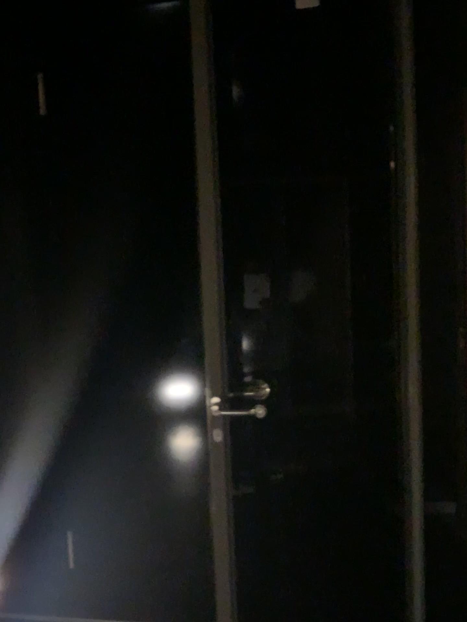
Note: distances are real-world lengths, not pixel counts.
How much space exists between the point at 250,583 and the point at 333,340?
1.02 metres

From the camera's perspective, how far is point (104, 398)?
212 centimetres

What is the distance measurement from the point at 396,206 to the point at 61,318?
53.6 inches

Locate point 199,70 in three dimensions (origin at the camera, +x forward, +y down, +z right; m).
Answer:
(1.76, -0.78, -0.11)

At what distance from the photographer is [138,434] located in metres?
2.11

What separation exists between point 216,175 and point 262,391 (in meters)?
0.80

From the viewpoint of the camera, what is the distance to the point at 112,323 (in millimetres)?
2096

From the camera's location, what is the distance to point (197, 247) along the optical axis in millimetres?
1953

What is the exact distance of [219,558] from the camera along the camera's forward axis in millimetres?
2018

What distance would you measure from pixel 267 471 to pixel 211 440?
12.8 inches

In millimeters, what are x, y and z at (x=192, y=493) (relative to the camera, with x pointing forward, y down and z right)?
(2090, 755, -161)

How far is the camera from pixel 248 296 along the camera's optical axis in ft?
6.27

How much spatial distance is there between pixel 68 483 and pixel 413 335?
1507 mm

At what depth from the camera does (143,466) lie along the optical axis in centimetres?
212

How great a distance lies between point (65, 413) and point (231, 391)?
2.39 ft

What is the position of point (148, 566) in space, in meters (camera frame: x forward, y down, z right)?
(2.14, 1.07, -0.34)

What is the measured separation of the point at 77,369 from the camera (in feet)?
7.00

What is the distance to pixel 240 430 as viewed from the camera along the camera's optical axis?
2029 mm
